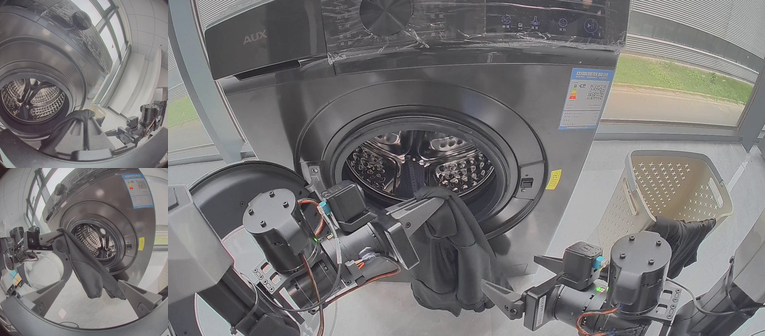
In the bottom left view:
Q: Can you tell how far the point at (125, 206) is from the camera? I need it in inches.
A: 4.3 inches.
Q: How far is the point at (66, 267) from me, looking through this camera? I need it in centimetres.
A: Somewhere near 43.8 centimetres.
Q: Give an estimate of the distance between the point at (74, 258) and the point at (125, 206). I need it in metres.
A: It's about 0.206 metres.
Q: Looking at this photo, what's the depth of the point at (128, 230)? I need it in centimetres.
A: About 15.2 centimetres from the camera.
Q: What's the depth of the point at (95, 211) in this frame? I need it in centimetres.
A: I'd say 17.7 centimetres.
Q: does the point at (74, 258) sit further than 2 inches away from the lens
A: yes
